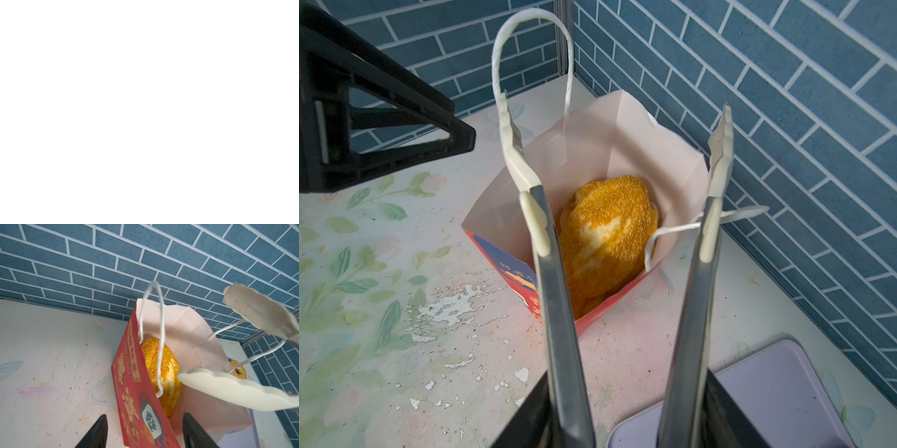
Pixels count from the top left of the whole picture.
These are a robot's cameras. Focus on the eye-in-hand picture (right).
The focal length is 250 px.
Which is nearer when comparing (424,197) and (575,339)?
(575,339)

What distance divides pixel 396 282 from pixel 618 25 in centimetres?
58.7

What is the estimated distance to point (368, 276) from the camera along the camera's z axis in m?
0.444

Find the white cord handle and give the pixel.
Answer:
(744, 212)

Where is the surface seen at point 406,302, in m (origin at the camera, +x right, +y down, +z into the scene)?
(-0.303, 0.119, 0.429)

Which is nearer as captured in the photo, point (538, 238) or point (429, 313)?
point (538, 238)

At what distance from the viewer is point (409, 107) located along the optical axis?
0.168m

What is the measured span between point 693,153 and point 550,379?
0.779ft

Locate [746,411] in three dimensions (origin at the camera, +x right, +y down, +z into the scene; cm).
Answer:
(24.3, 28.6, 37.9)

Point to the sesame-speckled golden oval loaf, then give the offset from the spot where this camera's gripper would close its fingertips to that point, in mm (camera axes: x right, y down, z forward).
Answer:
(607, 236), offset (3, -41, 178)

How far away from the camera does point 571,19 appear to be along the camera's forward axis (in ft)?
1.993

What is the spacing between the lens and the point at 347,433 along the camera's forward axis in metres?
0.357

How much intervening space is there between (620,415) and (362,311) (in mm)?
425

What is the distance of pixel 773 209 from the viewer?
42.4 centimetres

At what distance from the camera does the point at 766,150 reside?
0.386m

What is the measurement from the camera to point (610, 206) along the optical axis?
274 millimetres

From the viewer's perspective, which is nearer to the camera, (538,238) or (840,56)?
(538,238)

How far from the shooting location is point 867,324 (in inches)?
15.13

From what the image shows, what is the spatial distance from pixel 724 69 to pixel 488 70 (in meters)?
0.506
